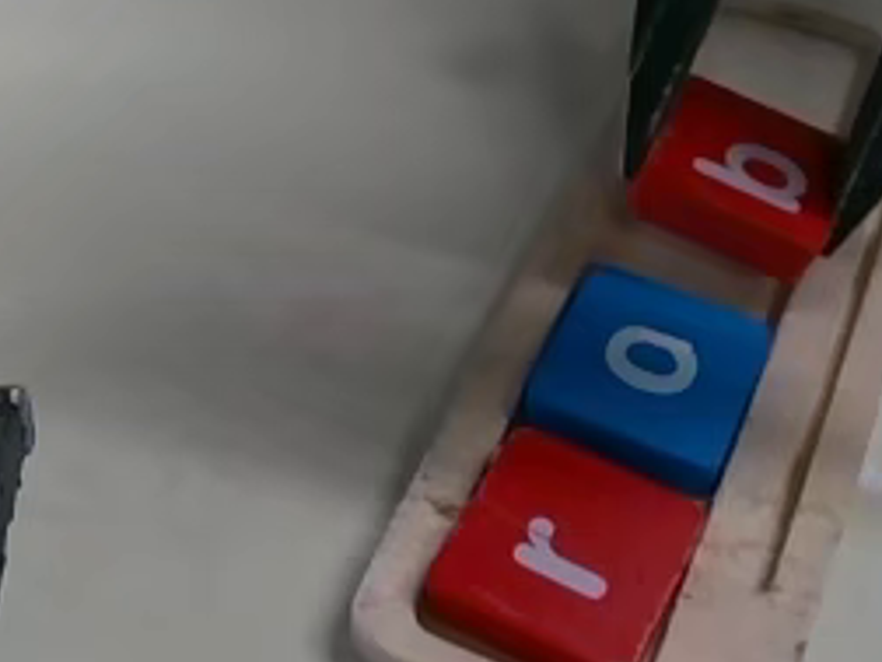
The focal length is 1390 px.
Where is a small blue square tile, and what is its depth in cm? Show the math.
Pixel: (649, 369)
Endpoints: (556, 333), (745, 416)
Apparent size = sqrt((745 - 556)^2 + (416 - 333)^2) = 206 px
Actual size: about 3.2 cm
Depth = focal length * actual size / apparent size = 1390 * 3.2 / 206 = 21.6 cm
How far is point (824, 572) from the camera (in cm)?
20.7
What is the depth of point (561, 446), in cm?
21.1
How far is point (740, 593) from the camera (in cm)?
20.0
